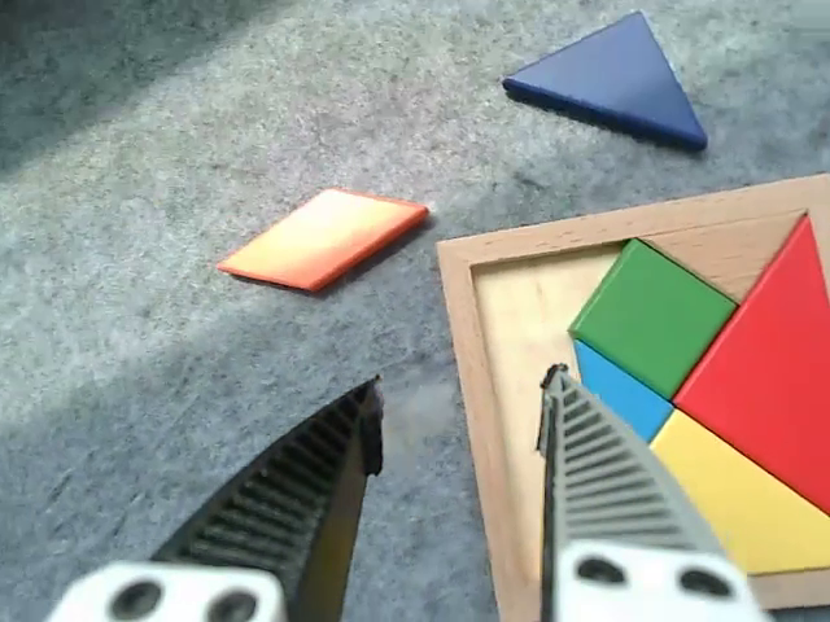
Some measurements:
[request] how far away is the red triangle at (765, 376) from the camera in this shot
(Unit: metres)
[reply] 0.170
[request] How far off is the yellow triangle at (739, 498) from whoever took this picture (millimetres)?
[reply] 170
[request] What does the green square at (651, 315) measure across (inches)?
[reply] 1.4
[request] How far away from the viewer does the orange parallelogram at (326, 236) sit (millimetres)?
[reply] 193
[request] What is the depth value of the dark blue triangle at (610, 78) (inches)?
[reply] 7.2
